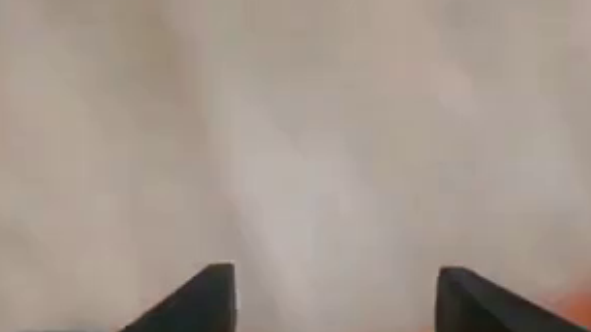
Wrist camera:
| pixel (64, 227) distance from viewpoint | 9.0 inches |
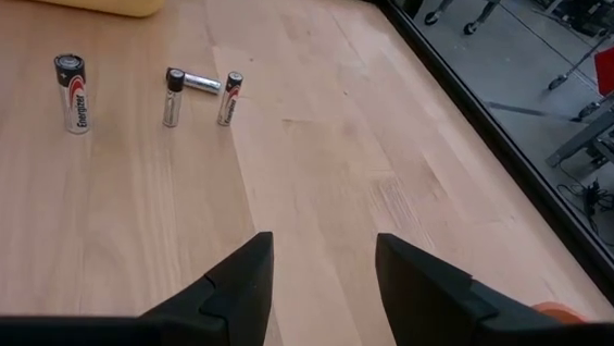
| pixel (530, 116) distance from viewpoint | 96.5 inches |
